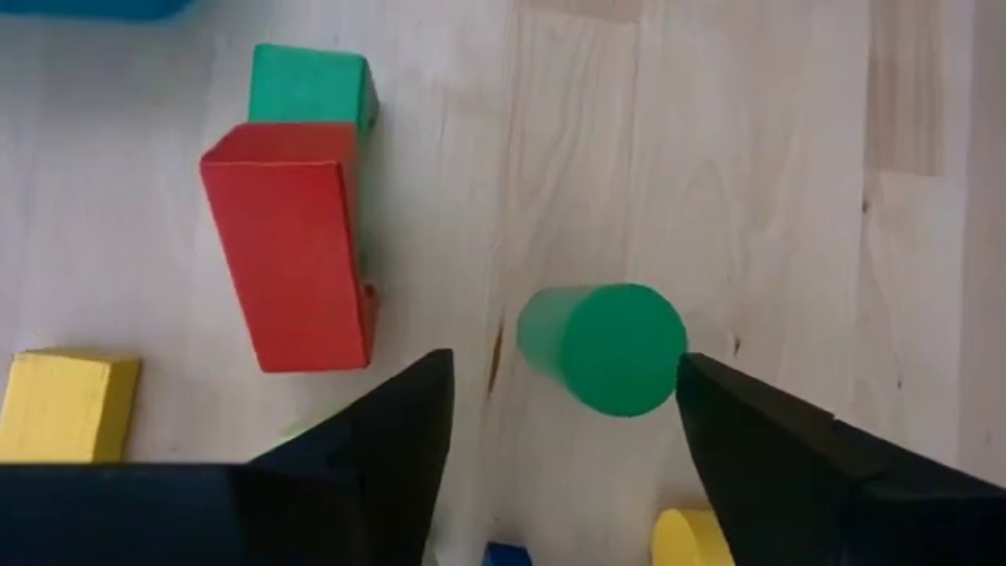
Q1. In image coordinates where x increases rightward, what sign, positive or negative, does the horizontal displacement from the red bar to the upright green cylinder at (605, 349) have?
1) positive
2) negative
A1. 1)

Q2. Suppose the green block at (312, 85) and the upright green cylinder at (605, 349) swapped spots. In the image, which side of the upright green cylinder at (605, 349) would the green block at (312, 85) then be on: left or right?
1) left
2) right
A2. 2)

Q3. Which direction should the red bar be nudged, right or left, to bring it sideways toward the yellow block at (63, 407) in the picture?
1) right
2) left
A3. 2)

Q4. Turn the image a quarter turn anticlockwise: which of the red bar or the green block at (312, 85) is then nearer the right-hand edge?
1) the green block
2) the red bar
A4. 2)

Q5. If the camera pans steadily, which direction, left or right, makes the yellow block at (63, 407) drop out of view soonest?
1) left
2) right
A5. 2)

